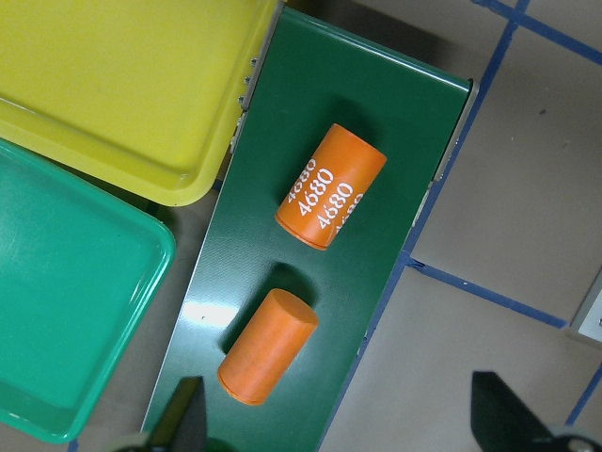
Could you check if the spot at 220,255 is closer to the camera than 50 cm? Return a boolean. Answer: true
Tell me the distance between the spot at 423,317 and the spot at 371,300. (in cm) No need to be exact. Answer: 11 cm
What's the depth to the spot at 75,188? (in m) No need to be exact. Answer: 0.38 m
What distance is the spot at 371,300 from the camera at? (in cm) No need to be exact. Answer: 36 cm
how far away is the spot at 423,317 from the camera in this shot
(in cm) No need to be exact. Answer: 44 cm
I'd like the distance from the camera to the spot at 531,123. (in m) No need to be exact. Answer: 0.40 m
